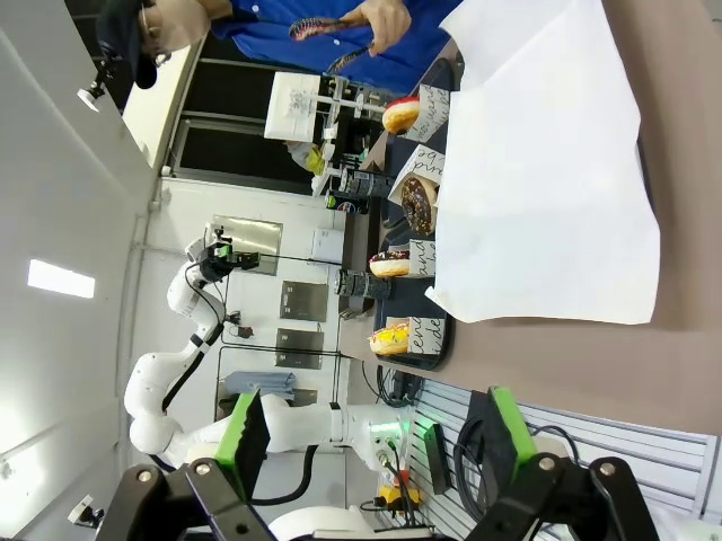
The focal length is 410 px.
What is the depth value of pixel (199, 158)? Report lengths in metres. approximately 2.707 m
Which is further off, pixel (457, 467) or pixel (177, 77)? pixel (177, 77)
Depth-wise, which is further back, pixel (227, 201) or pixel (571, 280)? pixel (227, 201)
does pixel (628, 366) sit closer to the lens than pixel (684, 205) does
Yes or no? no
what's the real distance pixel (227, 201) to pixel (177, 77)
Report lengths in metres. approximately 1.000 m
Can you measure pixel (457, 467) to pixel (628, 366)? Report lengths in metres. approximately 0.538 m
